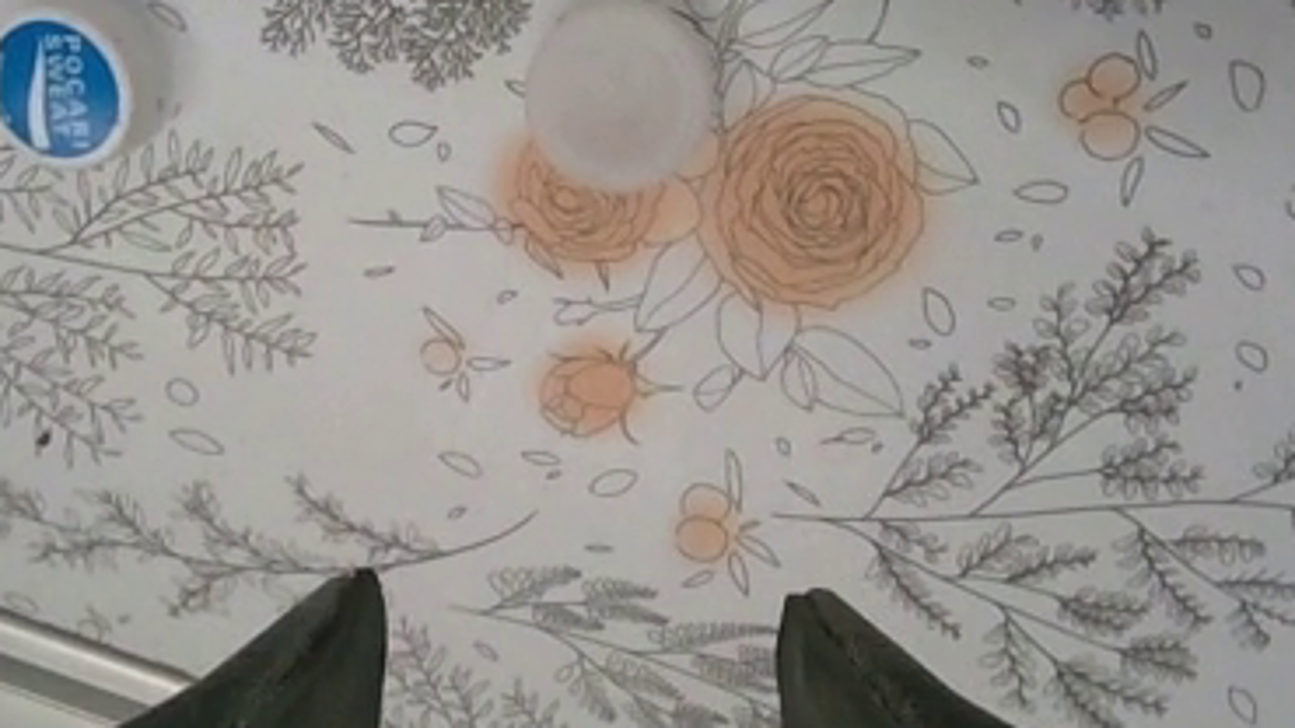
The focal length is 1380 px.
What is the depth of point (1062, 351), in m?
0.25
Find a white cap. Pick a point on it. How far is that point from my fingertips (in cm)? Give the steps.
Where the fingertips would meet: pixel (575, 609), depth ≈ 14.9 cm
White cap: pixel (621, 89), depth ≈ 23.6 cm
Ahead = object depth - fingertip depth = 23.6 - 14.9 = 8.7 cm
Right of the fingertips ≈ 0.7 cm
Down from the fingertips ≈ -7.8 cm
Distance = √(ahead² + right² + down²) = √(8.7² + 0.7² + (-7.8)²) = 11.7 cm
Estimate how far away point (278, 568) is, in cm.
29.6
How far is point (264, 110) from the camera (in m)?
0.26
